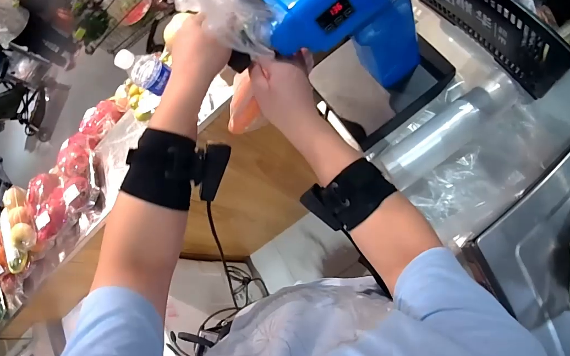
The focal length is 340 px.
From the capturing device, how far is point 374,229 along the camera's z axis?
39.9cm

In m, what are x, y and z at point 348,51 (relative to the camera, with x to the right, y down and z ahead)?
(0.132, -0.250, 0.640)

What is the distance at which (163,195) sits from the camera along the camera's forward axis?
1.119ft

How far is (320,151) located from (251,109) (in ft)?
0.355

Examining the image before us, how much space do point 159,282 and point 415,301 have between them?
10.59 inches

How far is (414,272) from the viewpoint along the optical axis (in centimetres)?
34.0

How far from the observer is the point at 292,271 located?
60.73 inches

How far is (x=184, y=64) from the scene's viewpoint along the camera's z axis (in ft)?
1.147

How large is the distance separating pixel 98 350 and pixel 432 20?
2.781 feet

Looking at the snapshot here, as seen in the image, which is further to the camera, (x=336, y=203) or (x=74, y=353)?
(x=336, y=203)

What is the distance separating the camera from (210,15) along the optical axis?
0.346 meters

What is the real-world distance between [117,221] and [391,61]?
19.24 inches

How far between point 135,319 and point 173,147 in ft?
0.590

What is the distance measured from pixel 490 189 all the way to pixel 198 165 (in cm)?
48.1

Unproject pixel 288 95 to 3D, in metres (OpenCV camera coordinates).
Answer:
(0.006, -0.102, 0.414)

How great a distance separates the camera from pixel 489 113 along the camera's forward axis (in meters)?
0.531

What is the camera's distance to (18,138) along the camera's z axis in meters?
3.491

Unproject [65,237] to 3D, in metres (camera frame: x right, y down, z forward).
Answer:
(-0.622, 0.172, 0.812)

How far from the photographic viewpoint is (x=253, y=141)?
86.7 cm
